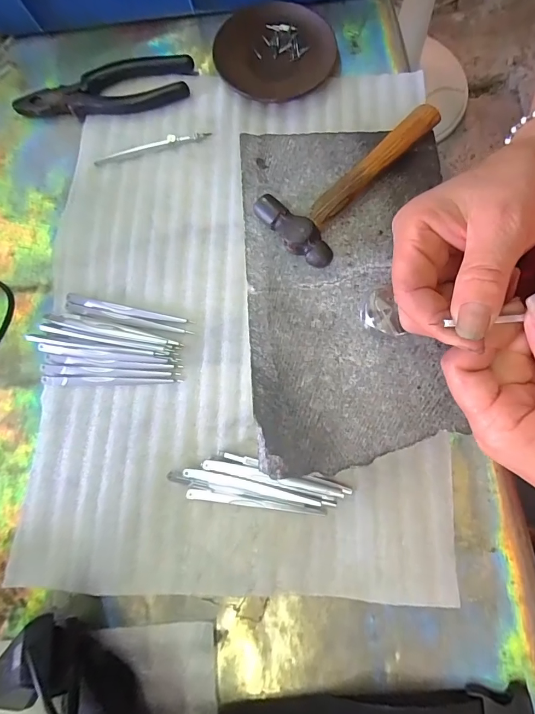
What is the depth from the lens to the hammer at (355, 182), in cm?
28.2
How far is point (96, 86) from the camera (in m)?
0.354
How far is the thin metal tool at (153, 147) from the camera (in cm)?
35.5
